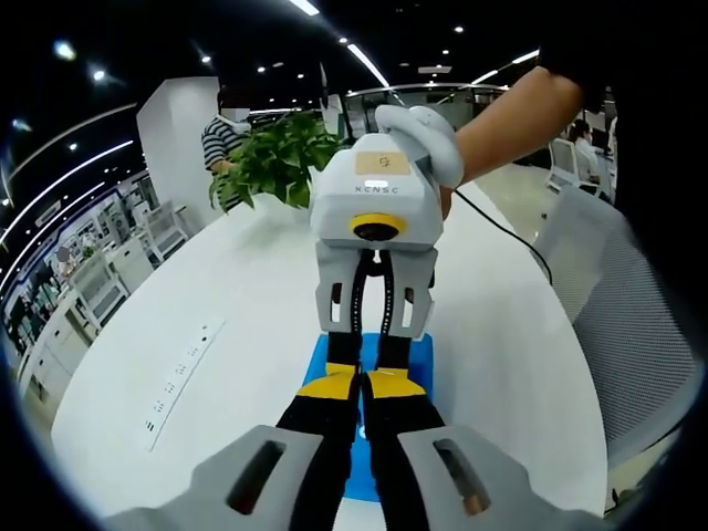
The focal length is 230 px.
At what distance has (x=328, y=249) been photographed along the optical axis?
0.532 ft

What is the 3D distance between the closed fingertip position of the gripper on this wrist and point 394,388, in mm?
30

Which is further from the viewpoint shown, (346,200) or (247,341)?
(247,341)

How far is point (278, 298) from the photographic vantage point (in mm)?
407

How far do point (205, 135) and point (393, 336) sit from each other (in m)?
1.637

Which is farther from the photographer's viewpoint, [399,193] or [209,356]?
[209,356]

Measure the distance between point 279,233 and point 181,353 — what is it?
436mm

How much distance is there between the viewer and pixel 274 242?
2.005 ft

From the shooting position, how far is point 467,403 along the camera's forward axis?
7.80 inches

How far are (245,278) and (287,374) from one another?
0.294 metres

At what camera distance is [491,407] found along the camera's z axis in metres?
0.185

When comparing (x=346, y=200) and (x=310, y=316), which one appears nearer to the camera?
(x=346, y=200)

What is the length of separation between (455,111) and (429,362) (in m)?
6.412

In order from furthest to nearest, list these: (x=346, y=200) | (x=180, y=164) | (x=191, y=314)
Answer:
1. (x=180, y=164)
2. (x=191, y=314)
3. (x=346, y=200)

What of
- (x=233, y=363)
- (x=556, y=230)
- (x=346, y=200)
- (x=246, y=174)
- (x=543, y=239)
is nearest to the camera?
(x=346, y=200)

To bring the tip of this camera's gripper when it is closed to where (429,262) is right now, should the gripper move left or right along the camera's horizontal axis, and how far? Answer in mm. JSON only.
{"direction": "right", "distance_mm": 45}

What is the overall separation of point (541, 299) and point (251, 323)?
1.561ft

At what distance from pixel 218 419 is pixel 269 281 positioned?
0.296 meters

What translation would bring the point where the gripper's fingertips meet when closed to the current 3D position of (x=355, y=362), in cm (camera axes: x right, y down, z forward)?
(-0.6, 0.6, 3.5)

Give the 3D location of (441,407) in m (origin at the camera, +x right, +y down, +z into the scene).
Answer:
(0.087, 0.148, 0.202)

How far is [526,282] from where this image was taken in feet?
1.047

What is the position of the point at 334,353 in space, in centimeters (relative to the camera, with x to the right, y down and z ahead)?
(-1.7, 5.9, 15.2)

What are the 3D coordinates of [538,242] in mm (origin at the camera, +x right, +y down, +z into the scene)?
(363, -49, 372)

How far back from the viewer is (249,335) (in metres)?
0.336

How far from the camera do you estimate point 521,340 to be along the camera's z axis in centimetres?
24.0

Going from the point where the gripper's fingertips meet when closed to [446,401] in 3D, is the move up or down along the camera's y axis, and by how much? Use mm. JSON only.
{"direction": "down", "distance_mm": 85}

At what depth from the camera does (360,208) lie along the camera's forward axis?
103mm
